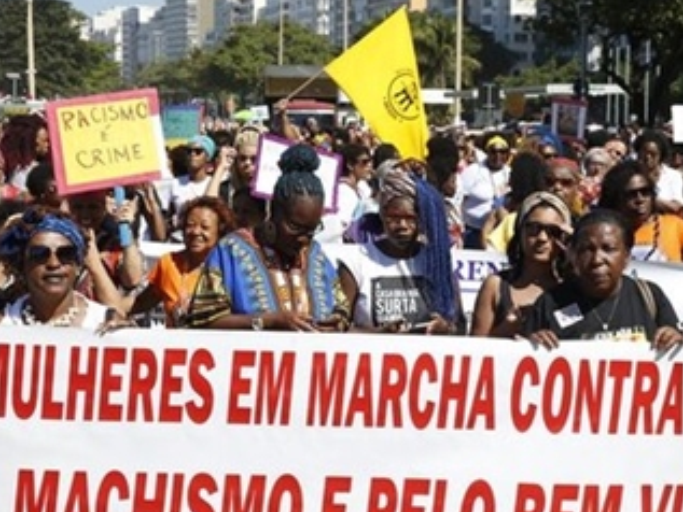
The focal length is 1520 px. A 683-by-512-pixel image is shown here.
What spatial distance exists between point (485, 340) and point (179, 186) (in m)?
7.07

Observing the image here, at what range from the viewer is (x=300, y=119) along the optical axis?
127ft

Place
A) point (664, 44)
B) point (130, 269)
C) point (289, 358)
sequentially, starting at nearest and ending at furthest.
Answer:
point (289, 358)
point (130, 269)
point (664, 44)

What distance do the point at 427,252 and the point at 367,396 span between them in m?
1.30

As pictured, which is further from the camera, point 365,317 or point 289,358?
point 365,317

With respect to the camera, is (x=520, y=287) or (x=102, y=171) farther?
(x=102, y=171)

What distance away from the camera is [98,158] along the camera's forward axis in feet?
23.9

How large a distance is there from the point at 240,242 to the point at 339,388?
3.06 ft

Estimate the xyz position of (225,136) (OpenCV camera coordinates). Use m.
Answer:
(-1.23, -1.26, 16.18)

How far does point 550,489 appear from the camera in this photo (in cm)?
445

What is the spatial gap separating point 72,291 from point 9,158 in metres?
6.08

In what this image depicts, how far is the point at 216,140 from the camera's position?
51.2ft

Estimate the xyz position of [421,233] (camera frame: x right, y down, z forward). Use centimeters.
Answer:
(29, -8, 562)

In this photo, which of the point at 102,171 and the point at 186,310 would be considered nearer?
the point at 186,310

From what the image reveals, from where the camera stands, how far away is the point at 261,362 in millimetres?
4438

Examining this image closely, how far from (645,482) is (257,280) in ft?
4.82

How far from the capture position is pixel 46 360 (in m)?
4.40

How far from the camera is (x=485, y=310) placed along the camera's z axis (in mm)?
5156

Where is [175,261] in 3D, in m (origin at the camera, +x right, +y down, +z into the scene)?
(-0.68, 0.02, 6.32)

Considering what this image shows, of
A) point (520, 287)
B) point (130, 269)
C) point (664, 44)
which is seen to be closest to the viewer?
point (520, 287)

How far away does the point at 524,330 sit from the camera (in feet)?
15.3

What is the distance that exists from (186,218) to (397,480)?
7.33 ft

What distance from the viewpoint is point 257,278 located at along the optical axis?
5.11m
